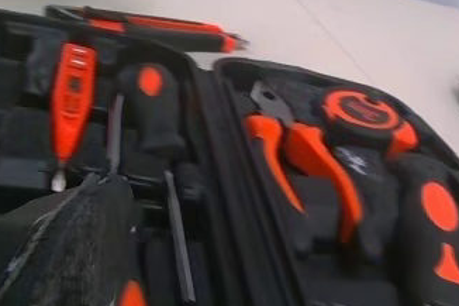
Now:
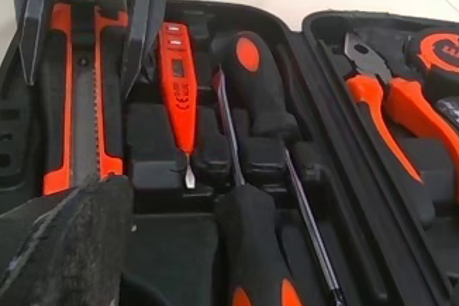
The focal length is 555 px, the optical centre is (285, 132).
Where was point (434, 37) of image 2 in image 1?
[342, 93]
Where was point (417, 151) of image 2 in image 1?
[305, 187]
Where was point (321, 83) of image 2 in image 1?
[219, 116]
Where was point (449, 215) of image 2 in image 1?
[330, 251]
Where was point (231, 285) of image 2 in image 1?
hidden
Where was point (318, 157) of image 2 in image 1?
[201, 178]
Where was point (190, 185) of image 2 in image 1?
[58, 189]
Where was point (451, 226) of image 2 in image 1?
[329, 261]
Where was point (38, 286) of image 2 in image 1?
on the gripper
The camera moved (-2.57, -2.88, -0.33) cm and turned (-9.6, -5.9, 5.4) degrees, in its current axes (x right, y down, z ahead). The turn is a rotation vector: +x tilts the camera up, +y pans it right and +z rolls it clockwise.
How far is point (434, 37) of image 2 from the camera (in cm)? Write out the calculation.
In image 1: (342, 93)
Lens distortion: small
With the camera's turn undone = (342, 93) rotated by (9.6, 5.9, -5.4) degrees = (394, -12)
Shift in y = -12 − 37 = -49 px
Pixels from centre = -12 − 132 = -144 px
Depth = (focal length × move down − pixels from centre × move ahead) ÷ shift = (555 × (-2.88) − (-144) × (-0.33)) ÷ (-49) = (-1598.4 − 47.52) ÷ (-49) = -1645.92 ÷ (-49) = 33.6 cm
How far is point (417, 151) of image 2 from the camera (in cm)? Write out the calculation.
In image 1: (305, 187)
Lens distortion: small
With the camera's turn undone = (305, 187) rotated by (9.6, 5.9, -5.4) degrees = (363, 89)
Shift in y = 89 − 151 = -62 px
Pixels from centre = 89 − 132 = -43 px
Depth = (focal length × move down − pixels from centre × move ahead) ÷ shift = (555 × (-2.88) − (-43) × (-0.33)) ÷ (-62) = (-1598.4 − 14.19) ÷ (-62) = -1612.59 ÷ (-62) = 26.0 cm
